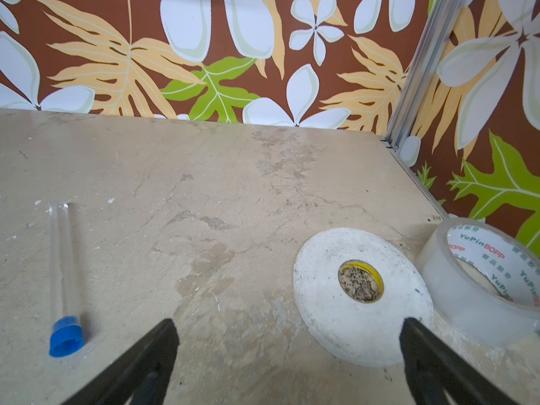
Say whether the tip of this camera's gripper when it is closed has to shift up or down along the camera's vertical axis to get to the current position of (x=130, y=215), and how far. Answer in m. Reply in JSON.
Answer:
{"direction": "up", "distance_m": 0.037}

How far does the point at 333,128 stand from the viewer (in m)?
0.49

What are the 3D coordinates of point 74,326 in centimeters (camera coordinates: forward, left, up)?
(16.6, 13.2, -7.8)

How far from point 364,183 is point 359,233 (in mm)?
113

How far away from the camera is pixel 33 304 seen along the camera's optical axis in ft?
0.62

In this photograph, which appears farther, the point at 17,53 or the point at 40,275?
the point at 17,53

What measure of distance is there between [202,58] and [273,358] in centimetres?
44.6

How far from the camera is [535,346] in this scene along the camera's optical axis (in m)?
0.17

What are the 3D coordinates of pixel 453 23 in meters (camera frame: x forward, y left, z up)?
(0.352, -0.307, 0.278)

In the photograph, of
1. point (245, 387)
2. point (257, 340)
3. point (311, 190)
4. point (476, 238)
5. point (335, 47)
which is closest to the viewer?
point (245, 387)

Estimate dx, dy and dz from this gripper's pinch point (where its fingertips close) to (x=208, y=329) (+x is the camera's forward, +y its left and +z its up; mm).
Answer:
(83, 54, -40)

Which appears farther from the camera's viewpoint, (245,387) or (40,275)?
(40,275)

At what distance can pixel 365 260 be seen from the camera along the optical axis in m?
0.21

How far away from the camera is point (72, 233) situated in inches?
9.42

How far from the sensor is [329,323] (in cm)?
17.2

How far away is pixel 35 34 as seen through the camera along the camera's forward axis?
40.1 centimetres

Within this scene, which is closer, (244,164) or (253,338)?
(253,338)

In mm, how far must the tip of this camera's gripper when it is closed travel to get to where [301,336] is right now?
94

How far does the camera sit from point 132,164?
330mm

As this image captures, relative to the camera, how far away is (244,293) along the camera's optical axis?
199 millimetres

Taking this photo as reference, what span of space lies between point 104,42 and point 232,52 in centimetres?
21.1

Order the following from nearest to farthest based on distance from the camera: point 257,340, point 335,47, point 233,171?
point 257,340
point 233,171
point 335,47

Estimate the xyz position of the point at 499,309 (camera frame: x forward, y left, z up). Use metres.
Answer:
(0.154, -0.169, -0.074)

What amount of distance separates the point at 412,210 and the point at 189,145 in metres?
0.34

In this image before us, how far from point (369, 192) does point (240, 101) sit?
307 mm

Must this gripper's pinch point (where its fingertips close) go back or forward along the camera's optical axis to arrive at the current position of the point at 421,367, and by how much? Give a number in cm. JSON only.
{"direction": "back", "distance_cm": 1.7}

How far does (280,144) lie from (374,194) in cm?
17.8
